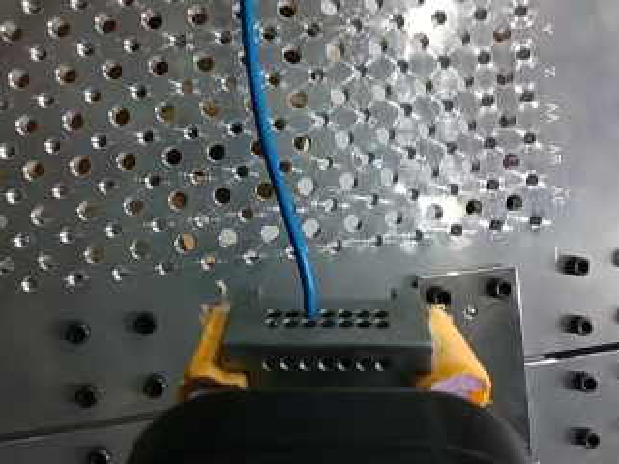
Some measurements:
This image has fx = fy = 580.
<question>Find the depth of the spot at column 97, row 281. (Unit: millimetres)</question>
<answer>about 268 millimetres</answer>
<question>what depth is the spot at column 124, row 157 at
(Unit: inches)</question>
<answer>about 11 inches</answer>
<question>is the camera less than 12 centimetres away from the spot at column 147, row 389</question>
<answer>no</answer>
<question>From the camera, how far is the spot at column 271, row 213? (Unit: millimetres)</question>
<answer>about 274 millimetres</answer>
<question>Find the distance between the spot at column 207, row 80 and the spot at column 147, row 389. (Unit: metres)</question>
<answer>about 0.14 metres</answer>
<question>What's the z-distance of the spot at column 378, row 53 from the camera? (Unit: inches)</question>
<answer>about 11 inches</answer>
